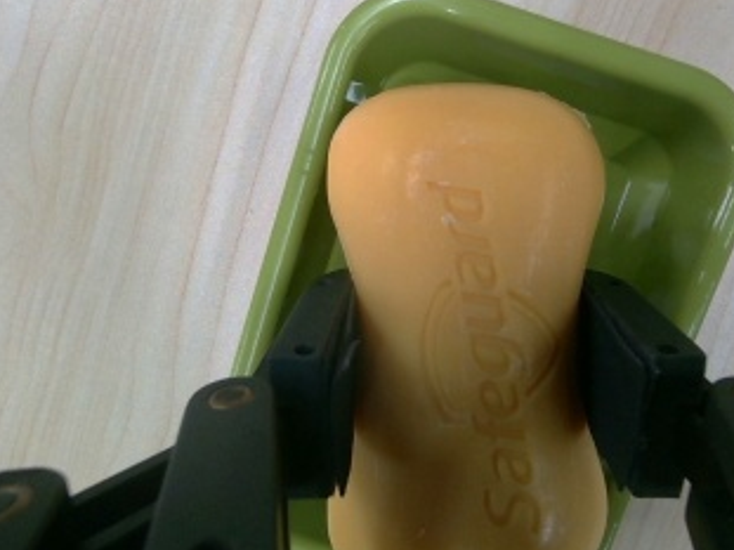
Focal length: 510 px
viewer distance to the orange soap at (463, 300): 2.9 inches
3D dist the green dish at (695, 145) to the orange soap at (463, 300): 2.7 inches
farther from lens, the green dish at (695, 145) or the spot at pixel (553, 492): The green dish at (695, 145)
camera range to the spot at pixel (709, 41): 4.9 inches
